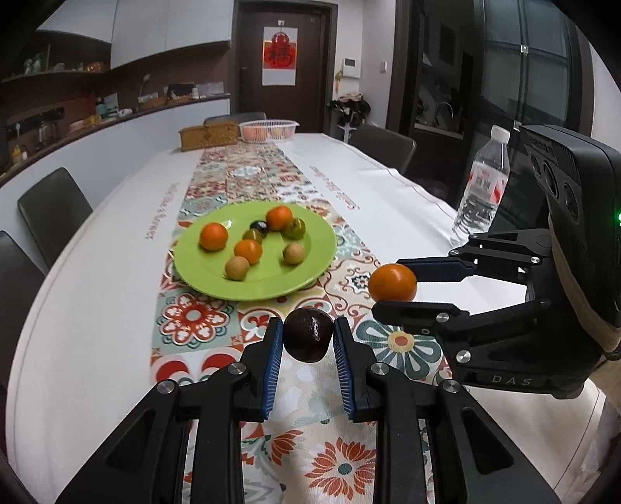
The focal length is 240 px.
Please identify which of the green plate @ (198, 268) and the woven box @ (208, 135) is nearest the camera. The green plate.
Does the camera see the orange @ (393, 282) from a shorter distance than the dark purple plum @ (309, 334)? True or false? False.
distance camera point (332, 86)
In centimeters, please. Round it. Approximately 183 centimeters.
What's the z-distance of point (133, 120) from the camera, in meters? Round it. Approximately 1.24 meters.
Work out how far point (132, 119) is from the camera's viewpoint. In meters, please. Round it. Approximately 1.23 meters.
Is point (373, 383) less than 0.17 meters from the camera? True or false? True.
